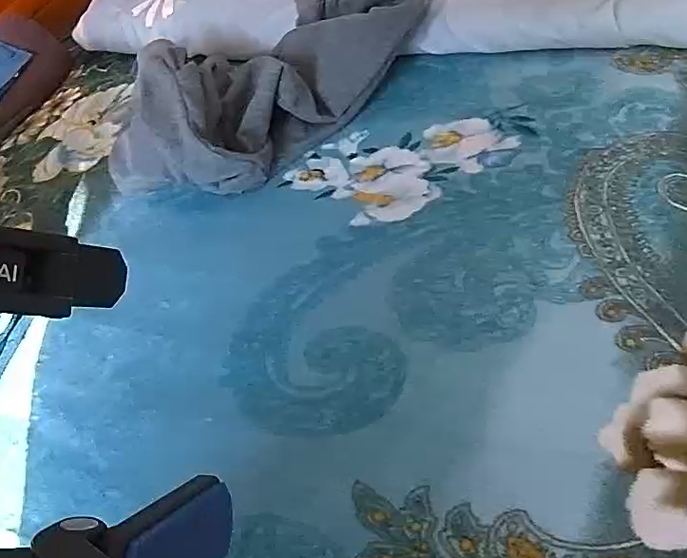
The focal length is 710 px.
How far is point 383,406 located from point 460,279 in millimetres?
118

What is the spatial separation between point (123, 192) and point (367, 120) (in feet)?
0.919

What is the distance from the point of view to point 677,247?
474 millimetres

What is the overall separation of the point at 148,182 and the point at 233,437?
320 mm

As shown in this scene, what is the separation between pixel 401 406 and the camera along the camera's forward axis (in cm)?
46.5

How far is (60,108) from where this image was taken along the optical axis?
1001 millimetres

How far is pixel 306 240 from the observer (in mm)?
617

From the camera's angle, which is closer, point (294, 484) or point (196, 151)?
point (294, 484)

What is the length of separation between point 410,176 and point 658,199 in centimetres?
22.2

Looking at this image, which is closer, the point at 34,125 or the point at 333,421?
the point at 333,421

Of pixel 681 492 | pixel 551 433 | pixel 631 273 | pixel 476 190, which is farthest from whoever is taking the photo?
pixel 476 190

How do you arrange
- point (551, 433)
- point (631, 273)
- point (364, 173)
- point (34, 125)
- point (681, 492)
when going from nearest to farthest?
point (681, 492)
point (551, 433)
point (631, 273)
point (364, 173)
point (34, 125)

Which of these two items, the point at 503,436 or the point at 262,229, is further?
the point at 262,229

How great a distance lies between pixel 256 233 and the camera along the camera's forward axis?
645 mm

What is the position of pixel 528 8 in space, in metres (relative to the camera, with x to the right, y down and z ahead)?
(0.184, -0.285, 0.685)

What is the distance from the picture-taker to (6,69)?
95.6 cm

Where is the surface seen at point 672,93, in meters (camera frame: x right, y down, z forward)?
(0.299, -0.177, 0.592)

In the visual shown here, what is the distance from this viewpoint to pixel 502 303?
49.5 cm

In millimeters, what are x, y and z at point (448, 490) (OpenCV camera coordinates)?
(61, 127, 410)

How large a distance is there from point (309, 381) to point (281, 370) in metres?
0.027

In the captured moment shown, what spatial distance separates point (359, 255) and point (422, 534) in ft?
0.824

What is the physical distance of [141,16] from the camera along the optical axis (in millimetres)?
968

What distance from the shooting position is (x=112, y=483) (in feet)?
1.638
